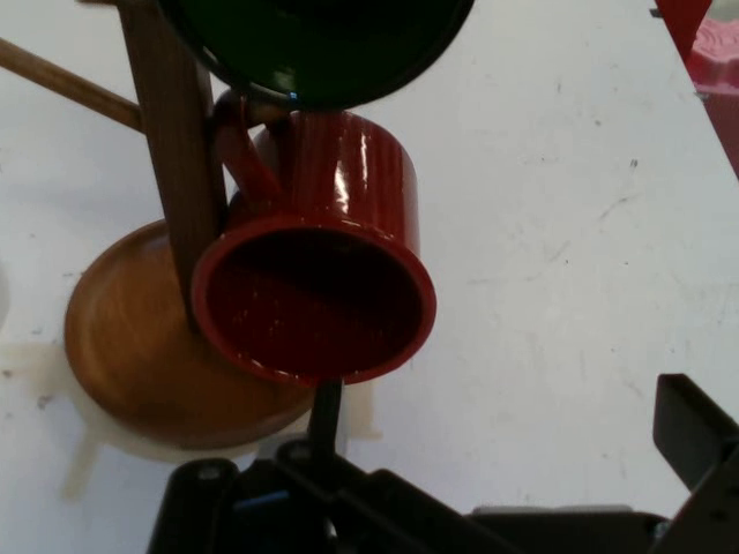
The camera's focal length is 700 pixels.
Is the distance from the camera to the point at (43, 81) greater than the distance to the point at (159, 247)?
nope
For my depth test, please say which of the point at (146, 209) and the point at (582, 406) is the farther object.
the point at (146, 209)
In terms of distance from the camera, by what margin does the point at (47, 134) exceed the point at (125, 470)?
6.1 in
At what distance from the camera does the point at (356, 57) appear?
8.3 in
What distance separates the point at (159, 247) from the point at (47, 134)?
6.0 in
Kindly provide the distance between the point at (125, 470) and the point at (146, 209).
6.9 in
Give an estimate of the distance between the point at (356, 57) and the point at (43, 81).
4.9 in
